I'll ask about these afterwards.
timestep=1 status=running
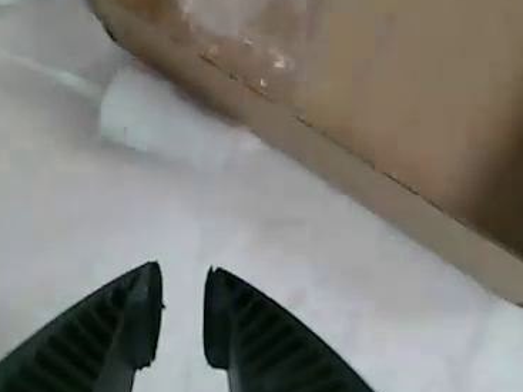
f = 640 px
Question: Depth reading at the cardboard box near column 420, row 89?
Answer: I'd estimate 22.1 centimeters.

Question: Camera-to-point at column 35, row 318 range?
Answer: Roughly 20.0 centimeters from the viewpoint.

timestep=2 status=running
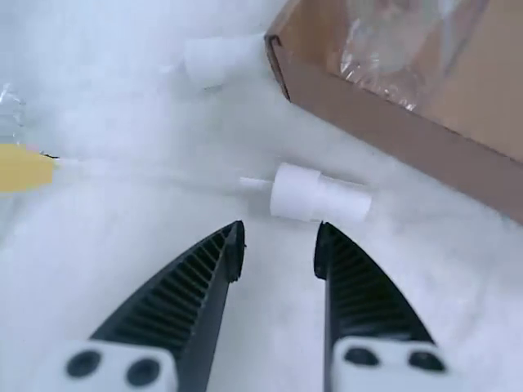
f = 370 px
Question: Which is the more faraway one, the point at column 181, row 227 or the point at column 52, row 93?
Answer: That would be the point at column 52, row 93.

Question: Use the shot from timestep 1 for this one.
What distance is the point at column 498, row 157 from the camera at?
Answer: Around 22.0 centimeters.

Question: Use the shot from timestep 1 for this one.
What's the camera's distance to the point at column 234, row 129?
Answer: Maybe 21.3 centimeters.

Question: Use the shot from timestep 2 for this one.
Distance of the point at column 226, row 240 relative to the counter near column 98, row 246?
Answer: Close to 9.8 centimeters.

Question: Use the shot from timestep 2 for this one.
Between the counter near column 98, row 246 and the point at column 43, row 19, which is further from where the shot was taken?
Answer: Probably the point at column 43, row 19.

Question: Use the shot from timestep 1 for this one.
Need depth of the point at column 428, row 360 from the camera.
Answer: I'd estimate 20.8 centimeters.

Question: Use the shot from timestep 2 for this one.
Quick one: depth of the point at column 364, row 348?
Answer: I'd say 8.0 centimeters.

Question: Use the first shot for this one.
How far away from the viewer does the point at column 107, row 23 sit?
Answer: 20.1 centimeters or so.

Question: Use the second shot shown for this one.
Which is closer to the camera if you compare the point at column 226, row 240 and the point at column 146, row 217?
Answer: The point at column 226, row 240, I think.

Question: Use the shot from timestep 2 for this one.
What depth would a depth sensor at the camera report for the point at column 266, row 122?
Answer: Its depth is about 19.5 centimeters.

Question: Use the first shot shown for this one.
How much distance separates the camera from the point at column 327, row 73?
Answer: 21.9 centimeters from the camera.

